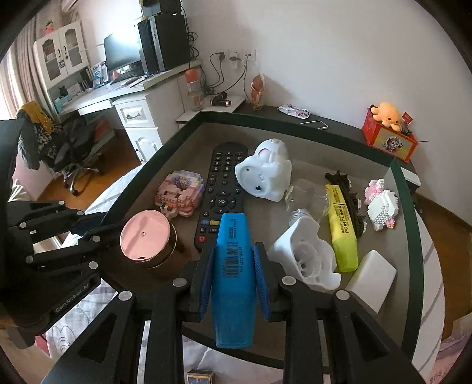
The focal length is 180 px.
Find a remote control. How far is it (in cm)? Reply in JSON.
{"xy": [222, 195], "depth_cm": 18.5}
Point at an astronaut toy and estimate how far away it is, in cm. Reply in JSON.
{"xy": [265, 171], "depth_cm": 15.9}
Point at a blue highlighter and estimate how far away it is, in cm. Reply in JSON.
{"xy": [234, 274], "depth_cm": 9.8}
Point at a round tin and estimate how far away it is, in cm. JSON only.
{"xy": [147, 240], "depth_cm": 11.7}
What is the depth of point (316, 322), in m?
0.050
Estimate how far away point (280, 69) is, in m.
0.833
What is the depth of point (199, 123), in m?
0.232
